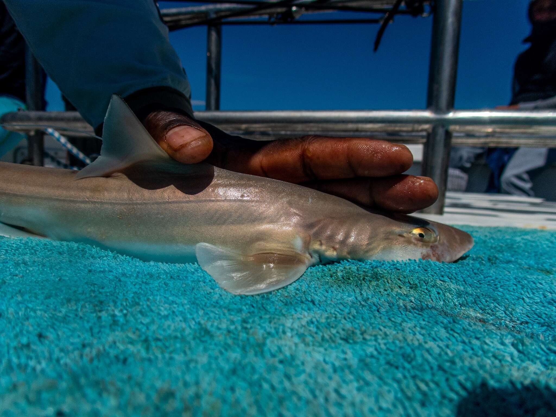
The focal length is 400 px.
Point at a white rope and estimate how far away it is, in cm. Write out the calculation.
Location: (68, 145)
Edges: (46, 128), (90, 163)
Size in pixels = sqrt((90 - 46)^2 + (163 - 128)^2) = 56 px
Real size: about 9.0 cm
Distance = focal length * real size / size in pixels = 400 * 9.0 / 56 = 64.3 cm
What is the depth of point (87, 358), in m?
0.167
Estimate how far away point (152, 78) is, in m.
0.422
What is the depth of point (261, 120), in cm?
57.0
